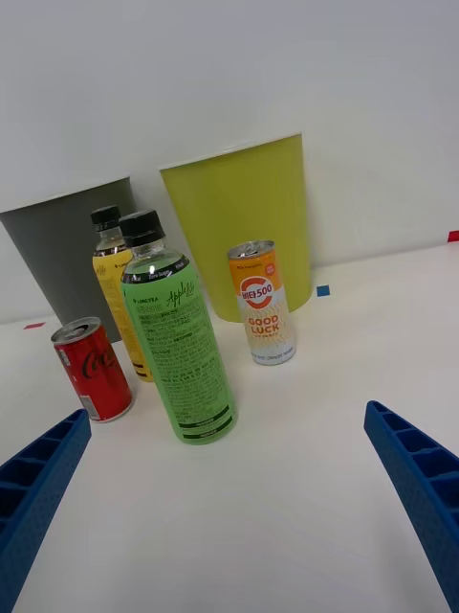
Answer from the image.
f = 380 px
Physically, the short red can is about 11.4 centimetres in length.
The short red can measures 5.0 centimetres across.
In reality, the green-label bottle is 6.1 centimetres wide.
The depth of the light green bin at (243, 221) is 46.7 centimetres.
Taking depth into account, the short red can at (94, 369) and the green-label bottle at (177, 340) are 13.4 centimetres apart.
